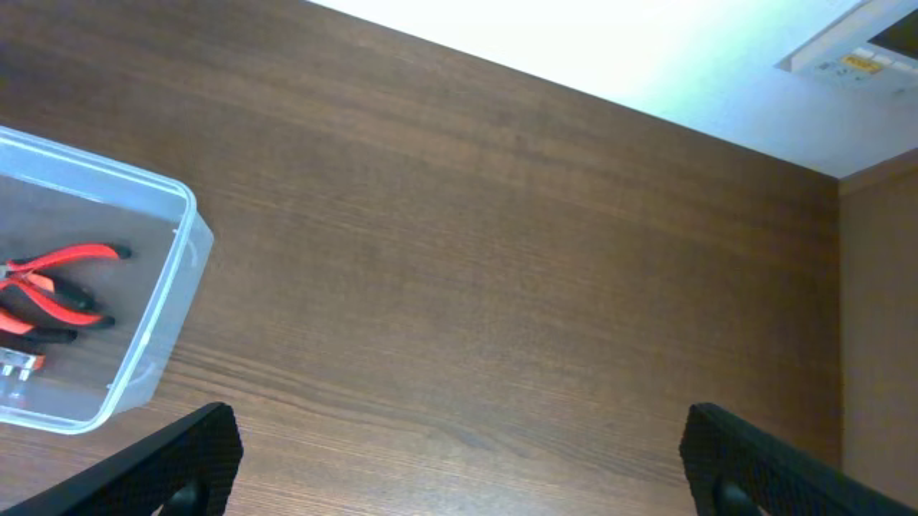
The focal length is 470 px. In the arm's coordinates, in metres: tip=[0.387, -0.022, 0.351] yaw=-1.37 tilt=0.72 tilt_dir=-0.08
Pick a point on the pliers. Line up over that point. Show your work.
Pliers: pixel (62, 300)
Going straight down, the gripper lands at: (367, 388)
Offset right in the picture ≈ -0.255 m
Offset up in the picture ≈ 0.071 m
Picture right, in the arm's axes = (cos(yaw), sin(yaw)) = (cos(-1.37), sin(-1.37)) = (0.199, -0.980)
Picture up, in the arm's axes = (-sin(yaw), cos(yaw)) = (0.980, 0.199)
Move = offset right · picture right + offset up · picture up = -0.255 · (0.199, -0.980) + 0.071 · (0.980, 0.199) = (0.019, 0.264) m
New position = tip + move = (0.387, -0.022) + (0.019, 0.264) = (0.406, 0.242) m
Distance to move = √(0.019² + 0.264²) = 0.265 m
Lined up before the move (within 0.02 m)? 0.265 ≥ 0.02, so no
